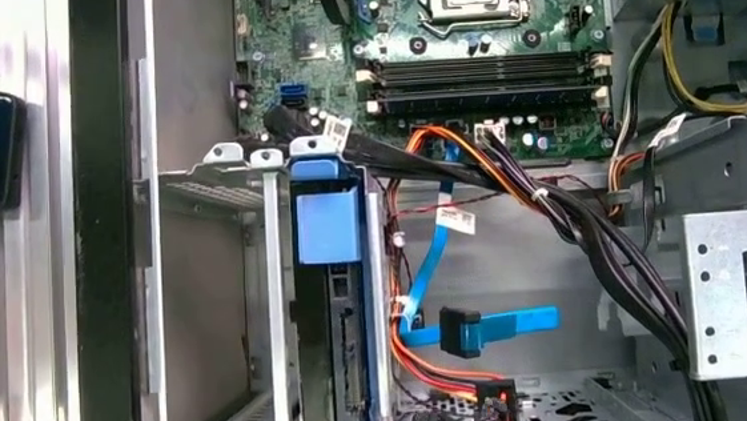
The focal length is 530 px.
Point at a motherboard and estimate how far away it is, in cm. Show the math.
Location: (397, 16)
Endpoints: (236, 32), (607, 32)
Span in the image = 607 - 236 = 371 px
Real span ≈ 24.2 cm
Distance = focal length · real span / span in the image = 530 · 24.2 / 371 = 34.6 cm
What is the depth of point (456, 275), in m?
0.355
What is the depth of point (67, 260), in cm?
35.7
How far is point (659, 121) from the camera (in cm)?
34.8
